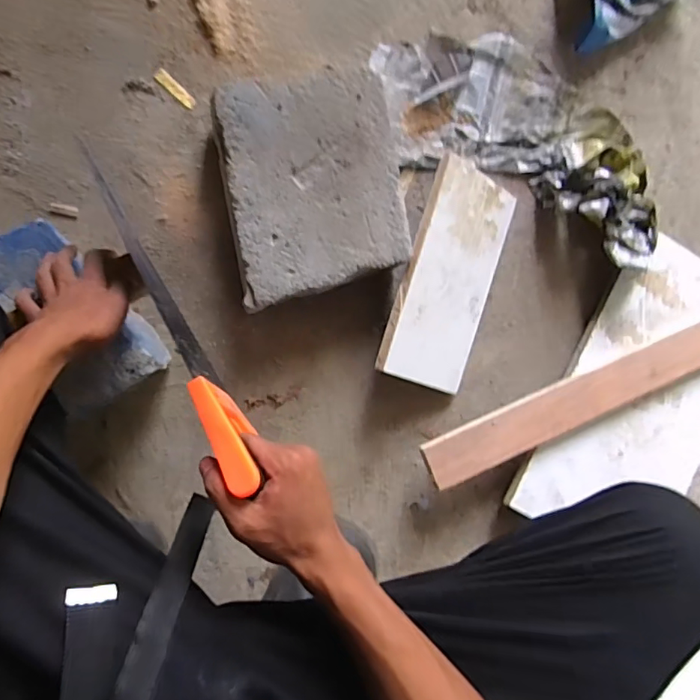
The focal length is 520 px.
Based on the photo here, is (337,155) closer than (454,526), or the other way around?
(337,155)

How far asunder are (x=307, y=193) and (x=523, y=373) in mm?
382

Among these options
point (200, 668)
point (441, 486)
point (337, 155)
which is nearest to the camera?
point (200, 668)

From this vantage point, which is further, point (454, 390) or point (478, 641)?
point (454, 390)

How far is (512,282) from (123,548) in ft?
1.893

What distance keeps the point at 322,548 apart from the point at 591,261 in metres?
0.575

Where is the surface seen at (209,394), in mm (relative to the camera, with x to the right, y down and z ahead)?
(-109, 34, 385)

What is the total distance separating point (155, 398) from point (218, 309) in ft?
0.441

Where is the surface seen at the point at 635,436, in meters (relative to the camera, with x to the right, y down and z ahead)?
(0.374, 0.115, 0.738)

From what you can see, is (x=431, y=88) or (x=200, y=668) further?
(x=431, y=88)

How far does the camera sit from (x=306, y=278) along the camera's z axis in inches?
23.07

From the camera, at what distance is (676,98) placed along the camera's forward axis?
763mm

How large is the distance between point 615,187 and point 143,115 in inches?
22.93

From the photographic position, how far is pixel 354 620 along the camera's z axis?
1.185 feet

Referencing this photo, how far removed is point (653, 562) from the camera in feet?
1.328

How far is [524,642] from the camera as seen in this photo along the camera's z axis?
0.424 metres

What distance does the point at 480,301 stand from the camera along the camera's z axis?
27.45 inches

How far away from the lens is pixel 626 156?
72.0 cm

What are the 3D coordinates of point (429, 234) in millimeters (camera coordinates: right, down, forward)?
(90, -138, 624)

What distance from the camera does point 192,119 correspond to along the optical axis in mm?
613

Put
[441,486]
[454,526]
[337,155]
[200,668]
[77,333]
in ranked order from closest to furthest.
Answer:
[200,668], [77,333], [337,155], [441,486], [454,526]

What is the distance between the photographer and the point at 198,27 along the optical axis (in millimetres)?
605

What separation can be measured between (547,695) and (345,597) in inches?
7.03
